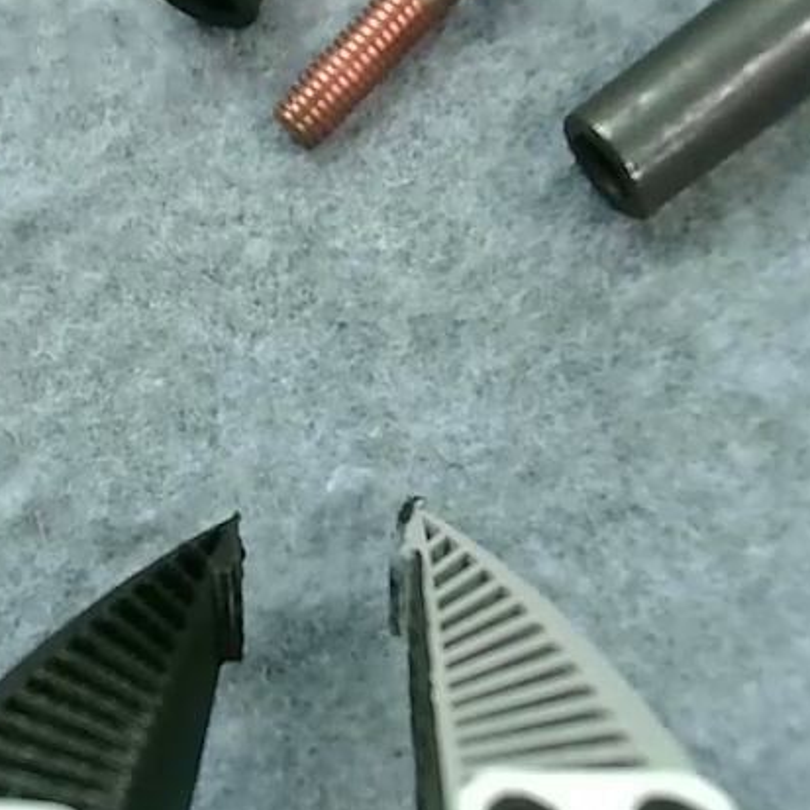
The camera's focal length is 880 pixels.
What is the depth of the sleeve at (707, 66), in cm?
11.3
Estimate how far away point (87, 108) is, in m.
0.152
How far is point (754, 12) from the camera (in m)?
0.114
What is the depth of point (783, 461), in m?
0.122
